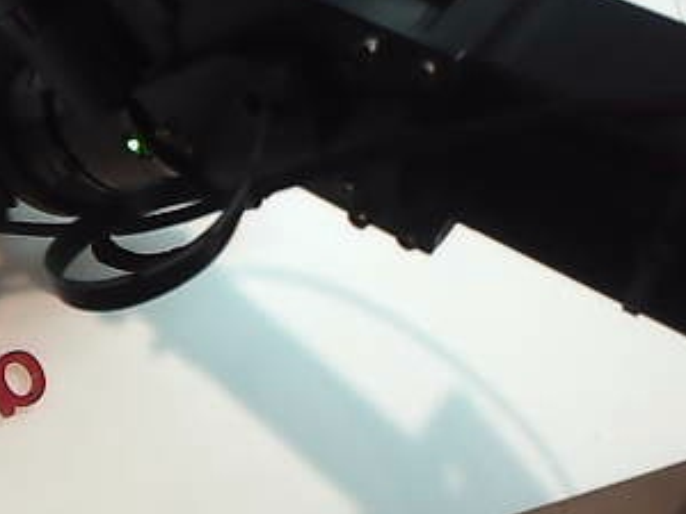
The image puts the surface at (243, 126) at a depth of 22 cm.
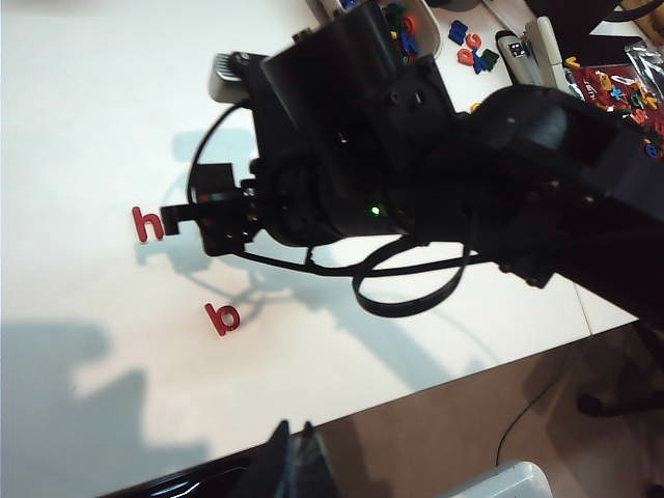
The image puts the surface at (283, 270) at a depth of 46 cm.
